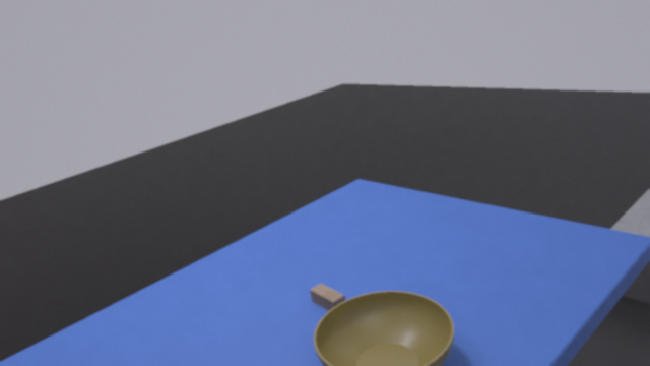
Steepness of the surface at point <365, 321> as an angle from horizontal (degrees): 44
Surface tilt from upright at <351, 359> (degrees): 62
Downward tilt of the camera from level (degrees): 20
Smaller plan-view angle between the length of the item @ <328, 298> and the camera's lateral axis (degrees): 51
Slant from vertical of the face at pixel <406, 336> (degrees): 60
